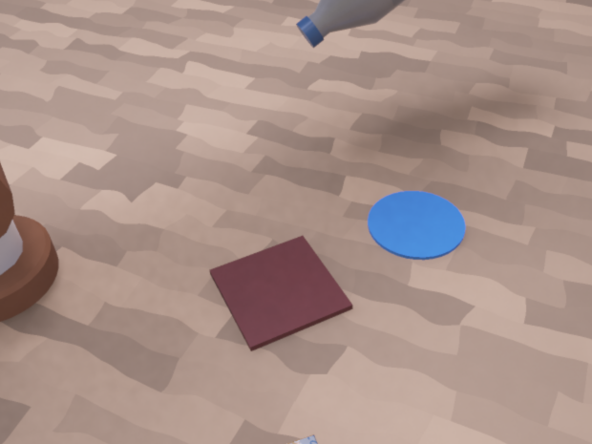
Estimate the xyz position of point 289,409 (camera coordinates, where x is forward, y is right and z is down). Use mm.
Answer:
(509, -5, 149)

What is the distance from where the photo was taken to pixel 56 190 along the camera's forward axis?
71.5cm

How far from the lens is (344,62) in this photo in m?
0.897

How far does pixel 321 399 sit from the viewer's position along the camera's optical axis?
51.4 centimetres

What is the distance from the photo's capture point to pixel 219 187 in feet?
2.327

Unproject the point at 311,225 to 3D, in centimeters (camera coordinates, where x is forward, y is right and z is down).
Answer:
(66.0, 1.6, 0.4)

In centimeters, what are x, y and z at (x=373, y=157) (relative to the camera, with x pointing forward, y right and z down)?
(74.0, 9.0, -7.5)

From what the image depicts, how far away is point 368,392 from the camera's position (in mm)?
518

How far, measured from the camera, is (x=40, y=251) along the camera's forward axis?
59.6cm

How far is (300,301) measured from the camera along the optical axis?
580mm

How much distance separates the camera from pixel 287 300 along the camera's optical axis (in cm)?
58.1

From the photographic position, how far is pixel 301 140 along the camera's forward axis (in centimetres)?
76.7
